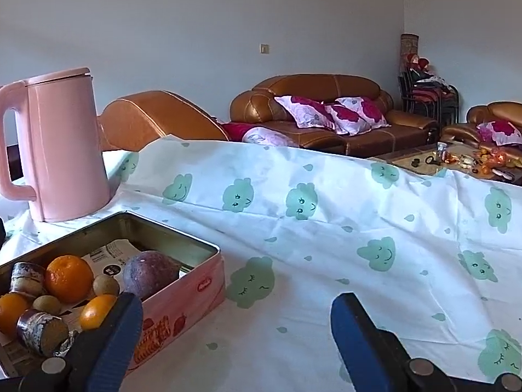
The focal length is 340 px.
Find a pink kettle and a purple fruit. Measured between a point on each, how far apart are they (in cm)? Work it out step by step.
Pink kettle: pixel (65, 185), depth: about 43.9 cm
Purple fruit: pixel (150, 271), depth: about 25.9 cm
Difference in the image plane: about 19.6 cm
Depth difference = 43.9 - 25.9 = 18.0 cm
Distance = sqrt(difference in the image plane^2 + depth difference^2) = sqrt(19.6^2 + 18.0^2) = 26.6 cm
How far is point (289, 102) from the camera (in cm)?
258.0
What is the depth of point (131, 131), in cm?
148.6
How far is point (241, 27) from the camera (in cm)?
265.0
